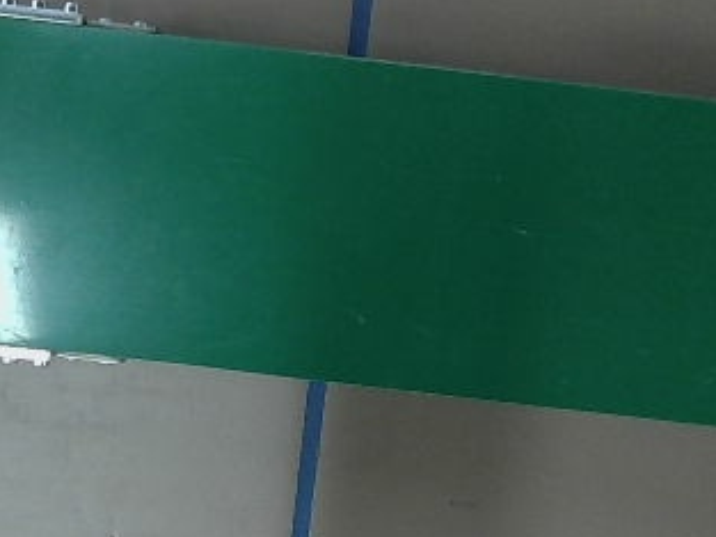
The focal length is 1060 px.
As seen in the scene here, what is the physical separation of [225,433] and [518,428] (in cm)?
15.9

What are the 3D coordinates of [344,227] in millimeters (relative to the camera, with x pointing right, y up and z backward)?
(-7, 19, -496)

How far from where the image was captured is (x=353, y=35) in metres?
0.557

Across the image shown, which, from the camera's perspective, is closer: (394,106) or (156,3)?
(394,106)

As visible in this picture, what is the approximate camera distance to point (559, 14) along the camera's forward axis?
0.568 meters

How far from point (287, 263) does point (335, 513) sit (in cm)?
16.3

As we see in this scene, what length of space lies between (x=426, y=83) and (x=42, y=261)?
0.194m

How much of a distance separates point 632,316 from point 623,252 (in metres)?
0.031

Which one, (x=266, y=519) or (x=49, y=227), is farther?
(x=266, y=519)

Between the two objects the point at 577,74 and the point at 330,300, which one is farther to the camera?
the point at 577,74

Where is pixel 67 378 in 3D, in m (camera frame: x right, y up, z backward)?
(-0.157, -0.059, -0.557)

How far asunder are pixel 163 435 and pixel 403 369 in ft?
0.482

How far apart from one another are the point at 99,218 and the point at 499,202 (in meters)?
0.185

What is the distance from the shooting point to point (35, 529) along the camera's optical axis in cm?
56.2

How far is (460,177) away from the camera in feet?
1.640

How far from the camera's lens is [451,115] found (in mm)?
497

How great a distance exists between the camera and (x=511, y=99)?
0.500 metres

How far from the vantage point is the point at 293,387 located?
0.571m

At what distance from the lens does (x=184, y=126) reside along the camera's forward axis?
48.3cm

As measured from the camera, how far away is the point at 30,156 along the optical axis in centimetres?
47.6

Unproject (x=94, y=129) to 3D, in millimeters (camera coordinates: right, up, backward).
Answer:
(-120, 64, -479)
